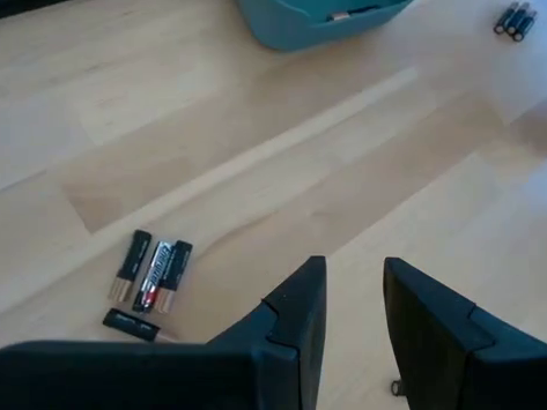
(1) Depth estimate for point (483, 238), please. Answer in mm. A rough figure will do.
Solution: 296
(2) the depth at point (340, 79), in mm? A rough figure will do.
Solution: 298
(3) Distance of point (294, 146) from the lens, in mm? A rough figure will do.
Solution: 276
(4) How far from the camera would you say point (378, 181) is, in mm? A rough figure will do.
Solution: 285
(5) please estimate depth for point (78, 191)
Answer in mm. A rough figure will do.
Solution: 237
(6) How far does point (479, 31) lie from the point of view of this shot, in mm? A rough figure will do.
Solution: 348
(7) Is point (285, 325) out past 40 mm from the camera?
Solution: yes
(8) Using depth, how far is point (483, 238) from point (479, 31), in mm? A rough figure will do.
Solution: 207
